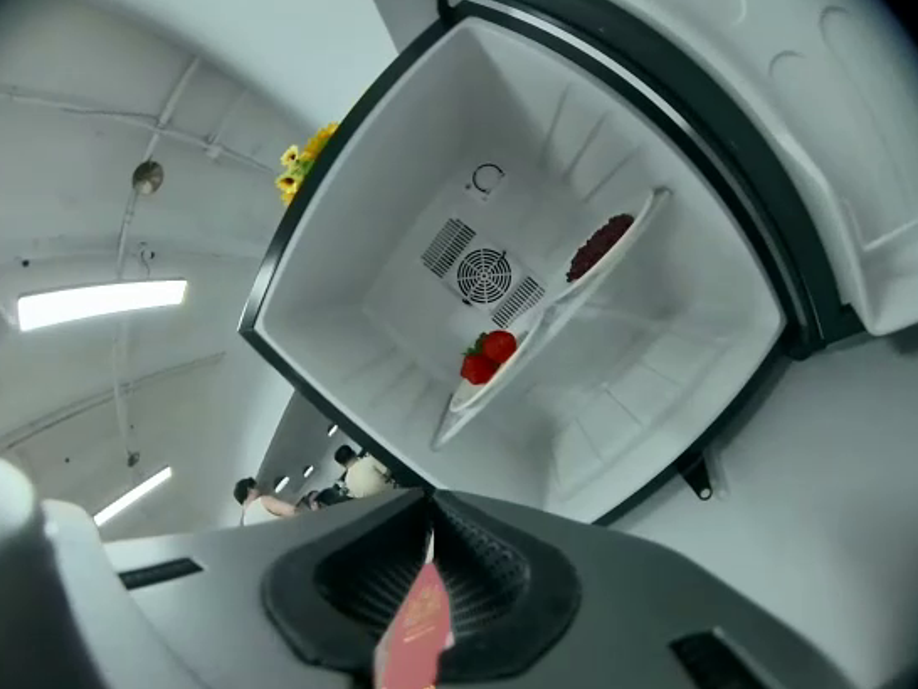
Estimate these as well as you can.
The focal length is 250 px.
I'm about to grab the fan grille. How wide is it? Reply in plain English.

I'd say 3.2 inches.

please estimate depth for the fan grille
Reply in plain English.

Around 14.3 inches.

